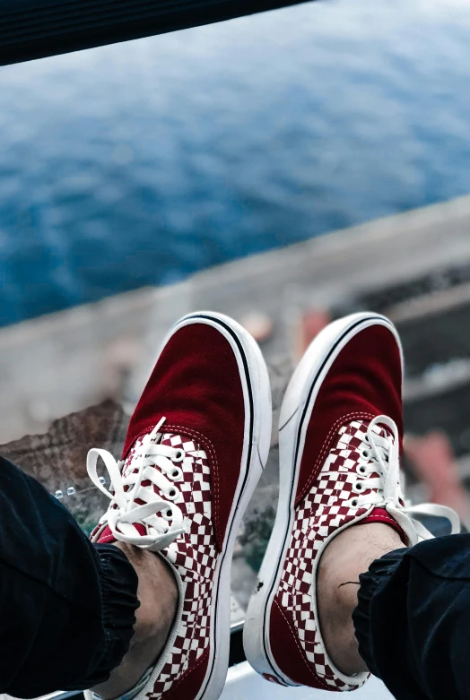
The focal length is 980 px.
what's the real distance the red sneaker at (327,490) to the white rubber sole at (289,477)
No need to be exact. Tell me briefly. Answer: Somewhere around 3 centimetres.
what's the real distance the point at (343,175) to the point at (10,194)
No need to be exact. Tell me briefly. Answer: Somewhere around 28 centimetres.
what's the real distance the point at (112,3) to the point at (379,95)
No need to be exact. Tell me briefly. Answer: Somewhere around 27 centimetres.
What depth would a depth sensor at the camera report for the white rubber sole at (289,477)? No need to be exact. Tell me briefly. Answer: It's roughly 70 centimetres from the lens.
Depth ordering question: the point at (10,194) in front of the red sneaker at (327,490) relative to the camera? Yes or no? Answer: No
